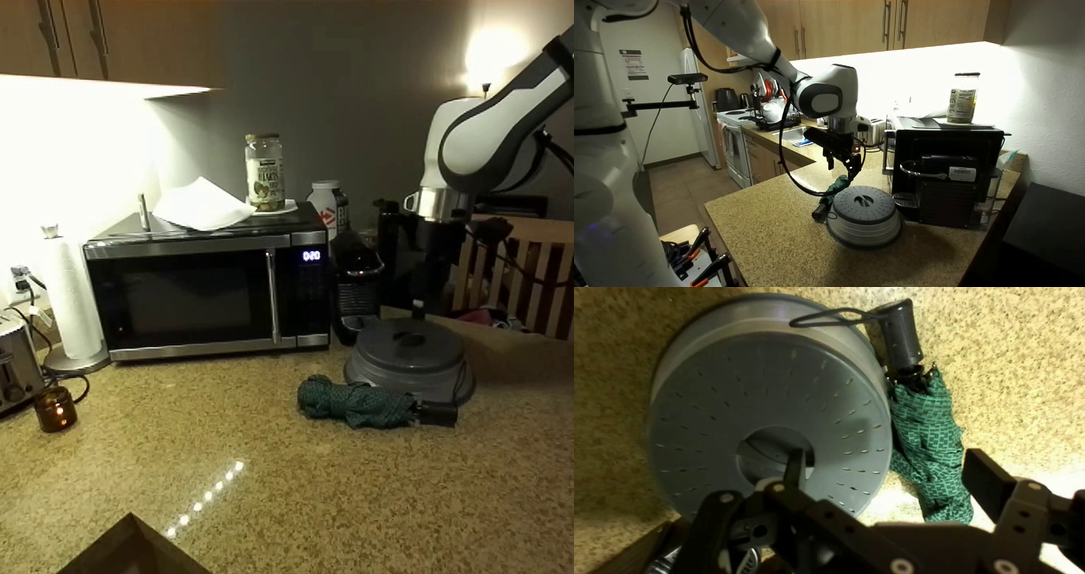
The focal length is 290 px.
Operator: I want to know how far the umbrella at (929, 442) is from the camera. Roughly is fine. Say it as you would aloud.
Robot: two hundred ninety-seven millimetres
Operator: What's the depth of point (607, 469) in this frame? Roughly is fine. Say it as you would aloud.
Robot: three hundred twenty-four millimetres
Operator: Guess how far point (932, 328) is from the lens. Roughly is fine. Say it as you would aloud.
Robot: three hundred ten millimetres
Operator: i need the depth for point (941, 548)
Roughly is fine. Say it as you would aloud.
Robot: eighty-six millimetres
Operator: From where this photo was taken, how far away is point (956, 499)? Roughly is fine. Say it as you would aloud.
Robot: three hundred thirty millimetres
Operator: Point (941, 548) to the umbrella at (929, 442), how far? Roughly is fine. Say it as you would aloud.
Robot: two hundred twenty-two millimetres
